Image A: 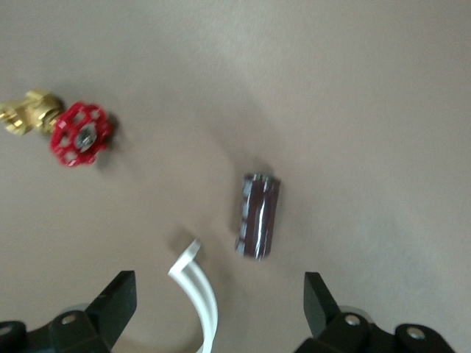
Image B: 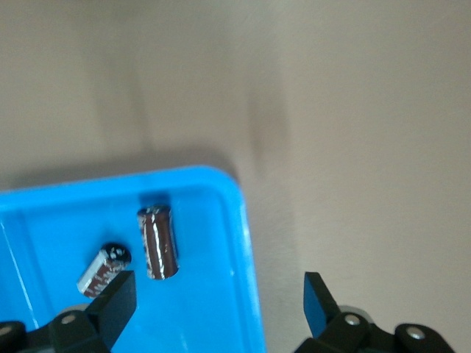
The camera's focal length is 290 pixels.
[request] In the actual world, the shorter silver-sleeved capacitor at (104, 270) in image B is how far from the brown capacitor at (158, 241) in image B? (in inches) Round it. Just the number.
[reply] 3
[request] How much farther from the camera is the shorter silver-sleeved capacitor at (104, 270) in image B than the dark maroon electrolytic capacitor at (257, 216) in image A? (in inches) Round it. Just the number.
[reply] 2
